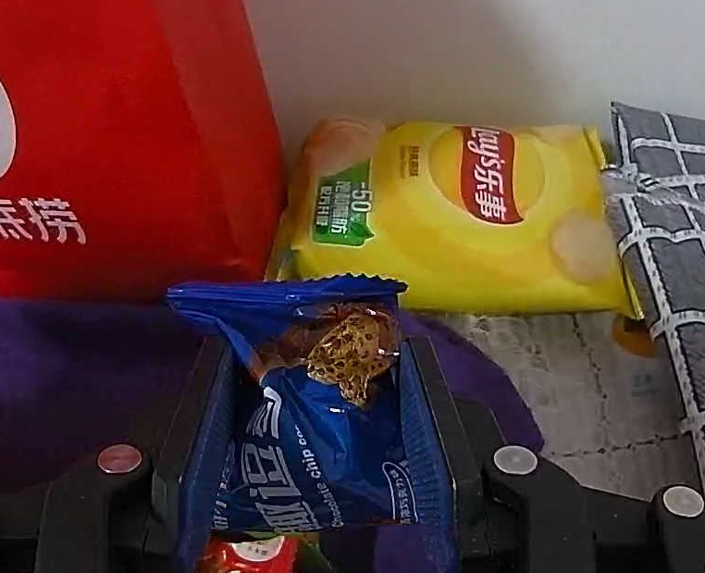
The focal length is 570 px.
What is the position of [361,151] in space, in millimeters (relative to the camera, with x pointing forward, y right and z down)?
(281, 5, -68)

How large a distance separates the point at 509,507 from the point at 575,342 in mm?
202

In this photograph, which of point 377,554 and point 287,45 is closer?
point 377,554

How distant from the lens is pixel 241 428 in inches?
4.46

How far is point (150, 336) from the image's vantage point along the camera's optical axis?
0.833ft

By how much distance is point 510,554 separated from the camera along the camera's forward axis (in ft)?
0.23

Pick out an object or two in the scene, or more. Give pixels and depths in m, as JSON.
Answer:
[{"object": "yellow chips bag", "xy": [455, 215], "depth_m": 0.261}, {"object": "blue chocolate chip cookie packet", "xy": [316, 457], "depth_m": 0.113}]

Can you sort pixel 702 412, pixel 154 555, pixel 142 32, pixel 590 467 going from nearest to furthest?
pixel 154 555 → pixel 142 32 → pixel 702 412 → pixel 590 467

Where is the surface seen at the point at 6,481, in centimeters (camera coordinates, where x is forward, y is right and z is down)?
(23.1, -16.5, 10.2)

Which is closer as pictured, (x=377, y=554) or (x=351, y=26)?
(x=377, y=554)

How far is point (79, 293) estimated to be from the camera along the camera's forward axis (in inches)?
10.11

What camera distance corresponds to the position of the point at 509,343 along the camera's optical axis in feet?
0.87

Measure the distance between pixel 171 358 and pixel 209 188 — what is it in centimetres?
9.9

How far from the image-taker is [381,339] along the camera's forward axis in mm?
122

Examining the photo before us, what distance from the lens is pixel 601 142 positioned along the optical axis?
321mm

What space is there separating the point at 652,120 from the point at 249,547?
12.14 inches

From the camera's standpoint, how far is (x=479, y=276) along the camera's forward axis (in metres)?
0.26

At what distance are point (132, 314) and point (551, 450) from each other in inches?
7.73
